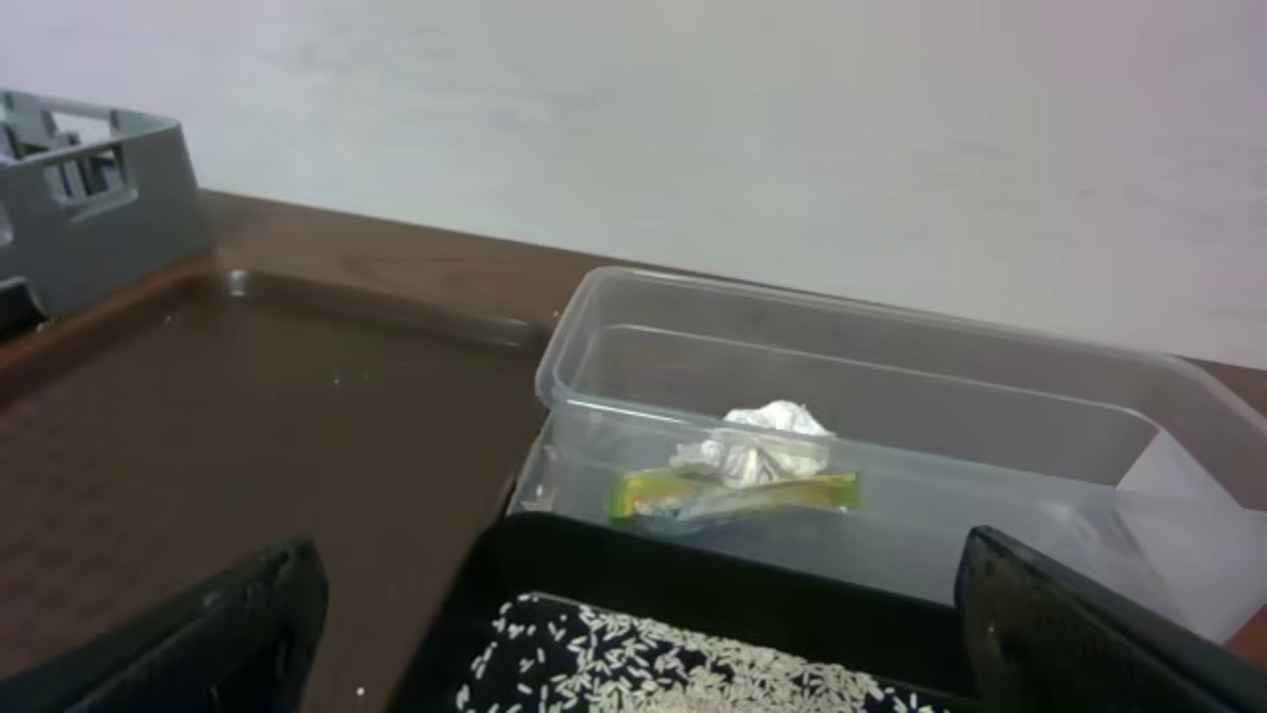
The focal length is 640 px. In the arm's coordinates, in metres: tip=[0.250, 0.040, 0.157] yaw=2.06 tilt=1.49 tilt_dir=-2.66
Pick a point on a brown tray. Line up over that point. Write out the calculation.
Brown tray: pixel (252, 408)
Going straight down, the gripper lands: below the image
Error right in the image ≈ -0.207 m
Error up in the image ≈ 0.239 m
Image right, in the arm's axes = (cos(yaw), sin(yaw)) = (cos(2.06), sin(2.06)) = (-0.470, 0.883)
Image up, in the arm's axes = (-sin(yaw), cos(yaw)) = (-0.883, -0.470)
Move = error right · image right + error up · image up = -0.207 · (-0.470, 0.883) + 0.239 · (-0.883, -0.470) = (-0.114, -0.295) m
Target = tip + move = (0.250, 0.040) + (-0.114, -0.295) = (0.136, -0.255) m
Distance to move = √((-0.114)² + (-0.295)²) = 0.316 m
Lined up before the move (within 0.02 m)? 0.316 ≥ 0.02, so no
